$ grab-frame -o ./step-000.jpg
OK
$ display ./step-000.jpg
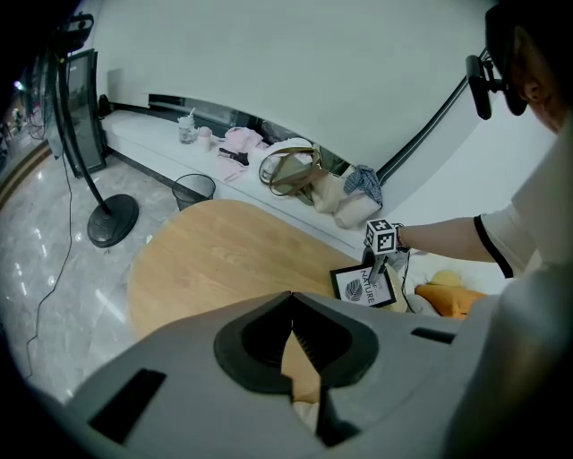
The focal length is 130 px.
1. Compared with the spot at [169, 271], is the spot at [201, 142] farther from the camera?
yes
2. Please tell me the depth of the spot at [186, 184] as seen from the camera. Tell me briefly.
Roughly 70.5 cm.
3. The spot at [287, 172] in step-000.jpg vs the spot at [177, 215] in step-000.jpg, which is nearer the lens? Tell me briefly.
Pretty sure it's the spot at [177, 215] in step-000.jpg.
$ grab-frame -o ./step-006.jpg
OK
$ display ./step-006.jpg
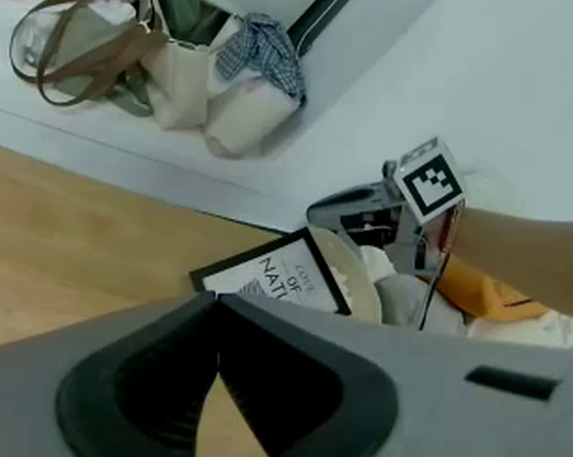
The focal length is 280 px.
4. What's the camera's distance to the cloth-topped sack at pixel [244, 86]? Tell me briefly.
57.1 cm or so.
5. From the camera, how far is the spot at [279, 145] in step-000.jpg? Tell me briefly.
That's 61.9 cm.
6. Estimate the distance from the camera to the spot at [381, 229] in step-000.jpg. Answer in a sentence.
The camera is 32.7 cm from the spot at [381, 229] in step-000.jpg.
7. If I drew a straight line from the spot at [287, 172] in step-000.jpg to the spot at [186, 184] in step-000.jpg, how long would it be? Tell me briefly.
Looks like 64.1 cm.
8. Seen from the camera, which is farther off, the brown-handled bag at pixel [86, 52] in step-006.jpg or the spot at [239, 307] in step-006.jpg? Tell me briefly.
Looks like the brown-handled bag at pixel [86, 52] in step-006.jpg.
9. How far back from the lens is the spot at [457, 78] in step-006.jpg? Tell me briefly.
Maybe 63.4 cm.
